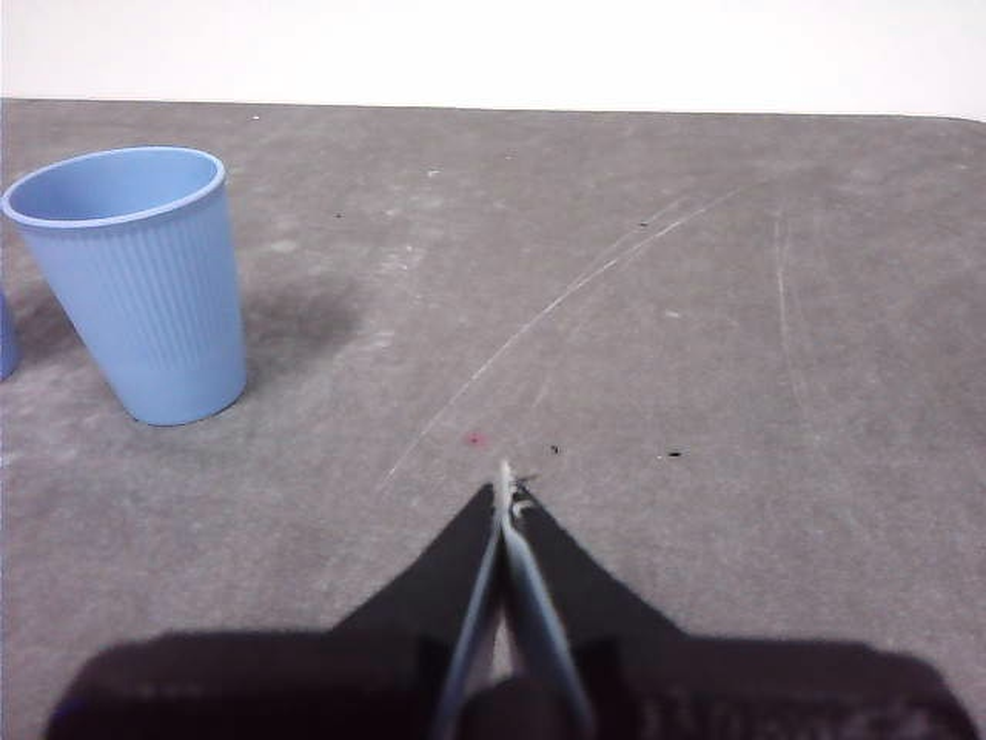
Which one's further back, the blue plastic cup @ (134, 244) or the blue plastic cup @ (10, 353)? The blue plastic cup @ (10, 353).
